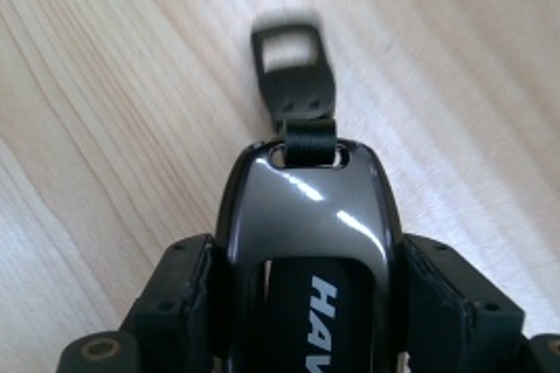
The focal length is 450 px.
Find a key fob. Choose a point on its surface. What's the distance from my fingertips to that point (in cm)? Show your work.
Where the fingertips would meet: at (303, 269), depth ≈ 11.2 cm
Key fob: at (309, 361), depth ≈ 9.0 cm
Forward = object depth − fingertip depth = 9.0 − 11.2 = -2.2 cm
Right of the fingertips ≈ -0.1 cm
Down from the fingertips ≈ 1.7 cm
Distance = √(forward² + right² + down²) = √((-2.2)² + (-0.1)² + 1.7²) = 2.8 cm
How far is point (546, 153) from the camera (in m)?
0.134
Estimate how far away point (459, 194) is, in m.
0.136
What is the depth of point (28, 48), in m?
0.146
